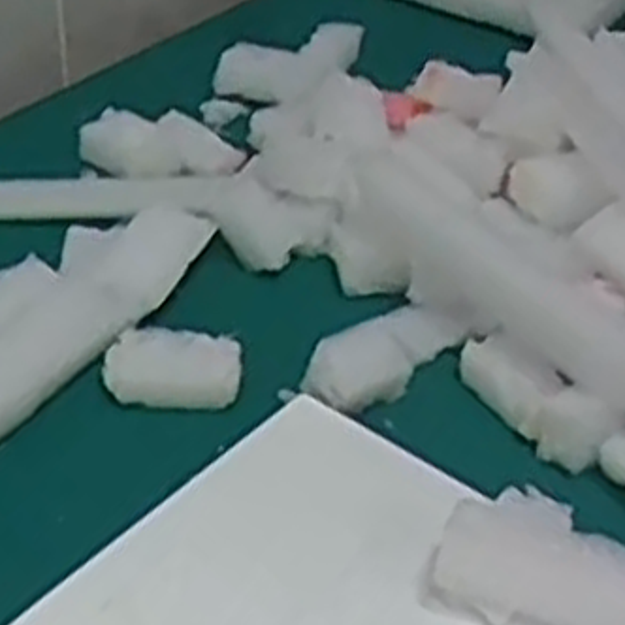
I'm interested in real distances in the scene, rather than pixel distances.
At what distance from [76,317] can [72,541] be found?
9.8 cm

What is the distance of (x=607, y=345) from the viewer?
0.533 meters

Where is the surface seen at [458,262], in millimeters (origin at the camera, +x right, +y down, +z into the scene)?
(62, -21, 588)

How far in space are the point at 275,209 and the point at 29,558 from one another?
0.206 metres

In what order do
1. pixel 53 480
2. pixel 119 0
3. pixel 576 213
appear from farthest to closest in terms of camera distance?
1. pixel 119 0
2. pixel 576 213
3. pixel 53 480

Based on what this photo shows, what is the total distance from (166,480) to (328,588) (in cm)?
10.5

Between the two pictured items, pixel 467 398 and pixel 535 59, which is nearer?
pixel 467 398

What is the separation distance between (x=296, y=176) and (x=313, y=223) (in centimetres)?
2.8

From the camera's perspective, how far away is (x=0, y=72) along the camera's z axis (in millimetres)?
783

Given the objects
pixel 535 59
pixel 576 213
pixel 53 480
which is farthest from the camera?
pixel 535 59

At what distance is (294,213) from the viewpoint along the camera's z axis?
2.123 ft

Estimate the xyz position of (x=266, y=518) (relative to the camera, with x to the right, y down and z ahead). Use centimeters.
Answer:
(-1.6, 7.2, 50.0)

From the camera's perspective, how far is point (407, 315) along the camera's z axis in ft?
2.010

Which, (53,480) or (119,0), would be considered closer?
(53,480)

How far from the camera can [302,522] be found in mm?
502

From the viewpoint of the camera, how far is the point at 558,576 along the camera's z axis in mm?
469

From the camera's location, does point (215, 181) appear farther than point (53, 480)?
Yes

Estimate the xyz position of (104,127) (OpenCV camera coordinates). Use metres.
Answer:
(-0.107, -0.095, 0.702)

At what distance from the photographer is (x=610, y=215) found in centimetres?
59.1

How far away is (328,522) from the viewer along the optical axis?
1.657 ft

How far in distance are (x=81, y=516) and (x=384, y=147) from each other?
0.216 meters

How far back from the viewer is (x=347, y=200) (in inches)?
24.97

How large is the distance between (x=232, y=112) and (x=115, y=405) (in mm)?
233
